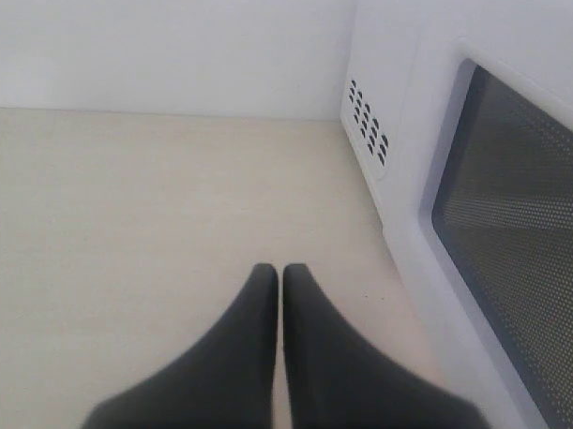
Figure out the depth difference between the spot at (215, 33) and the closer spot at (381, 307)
About 0.227 metres
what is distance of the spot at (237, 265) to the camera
About 0.416 metres
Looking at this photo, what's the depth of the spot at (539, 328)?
About 0.243 metres
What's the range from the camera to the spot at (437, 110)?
About 0.347 metres
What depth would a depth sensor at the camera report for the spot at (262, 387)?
About 0.063 metres
